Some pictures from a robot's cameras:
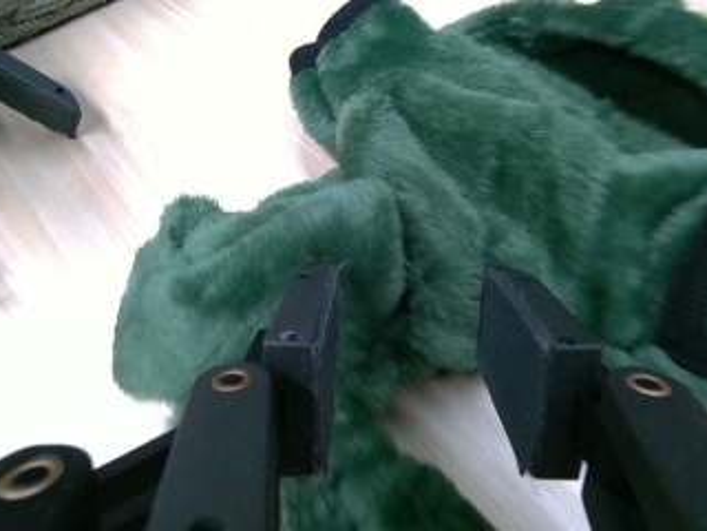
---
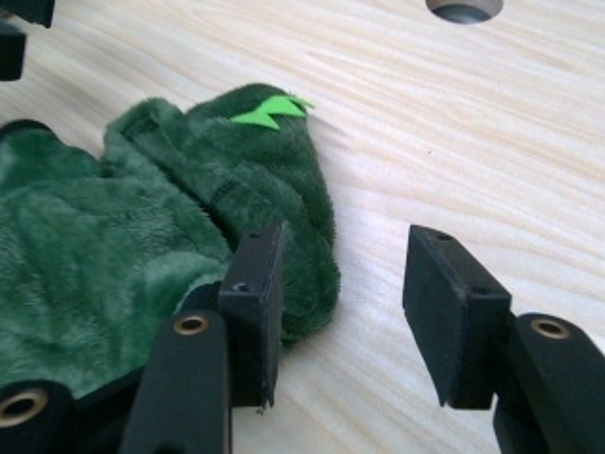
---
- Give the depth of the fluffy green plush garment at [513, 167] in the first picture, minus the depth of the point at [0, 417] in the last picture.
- 3.2in
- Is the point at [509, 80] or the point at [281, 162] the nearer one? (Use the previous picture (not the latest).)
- the point at [509, 80]
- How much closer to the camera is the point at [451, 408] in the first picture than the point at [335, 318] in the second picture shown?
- 1.2in
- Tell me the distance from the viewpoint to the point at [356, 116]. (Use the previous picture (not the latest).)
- 6.0in
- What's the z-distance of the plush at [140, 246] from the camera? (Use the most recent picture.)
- 6.0in
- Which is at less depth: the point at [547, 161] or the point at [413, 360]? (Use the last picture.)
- the point at [413, 360]
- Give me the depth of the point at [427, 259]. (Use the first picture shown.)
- 4.9in
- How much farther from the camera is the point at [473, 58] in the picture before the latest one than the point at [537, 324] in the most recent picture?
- 3.6in
